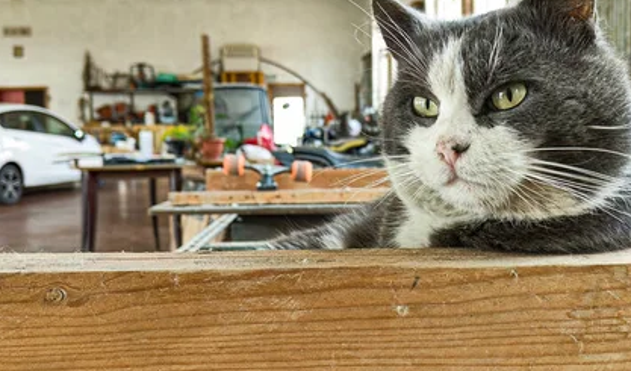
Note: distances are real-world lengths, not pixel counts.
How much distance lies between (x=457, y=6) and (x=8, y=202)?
5.88 m

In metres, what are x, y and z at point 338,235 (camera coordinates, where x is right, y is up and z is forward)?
(0.05, -0.10, 1.25)

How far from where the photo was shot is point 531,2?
2.62ft

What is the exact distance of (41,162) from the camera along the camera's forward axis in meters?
8.49

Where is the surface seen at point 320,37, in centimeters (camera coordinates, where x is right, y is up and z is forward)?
(10, 322, 1330)

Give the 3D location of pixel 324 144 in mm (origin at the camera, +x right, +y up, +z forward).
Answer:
(89, 404, 6068)

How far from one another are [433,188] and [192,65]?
1311cm

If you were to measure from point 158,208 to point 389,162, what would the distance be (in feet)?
4.79

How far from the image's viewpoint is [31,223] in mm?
5907

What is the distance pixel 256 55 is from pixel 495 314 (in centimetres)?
1305

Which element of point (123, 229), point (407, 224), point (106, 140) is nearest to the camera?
point (407, 224)

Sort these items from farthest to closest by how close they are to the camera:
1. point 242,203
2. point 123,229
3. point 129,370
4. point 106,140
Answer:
1. point 106,140
2. point 123,229
3. point 242,203
4. point 129,370

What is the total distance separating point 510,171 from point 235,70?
1284cm

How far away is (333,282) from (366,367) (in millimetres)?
80

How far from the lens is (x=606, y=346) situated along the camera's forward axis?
0.53 m

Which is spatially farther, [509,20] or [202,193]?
[202,193]

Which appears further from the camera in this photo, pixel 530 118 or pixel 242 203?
pixel 242 203

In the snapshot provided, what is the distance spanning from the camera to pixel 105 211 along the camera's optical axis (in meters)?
6.80

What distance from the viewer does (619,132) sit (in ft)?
2.44

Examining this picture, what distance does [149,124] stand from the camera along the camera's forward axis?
482 inches

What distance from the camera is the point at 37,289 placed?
51 centimetres

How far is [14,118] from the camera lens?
8.25 m

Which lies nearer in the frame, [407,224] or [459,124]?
[459,124]
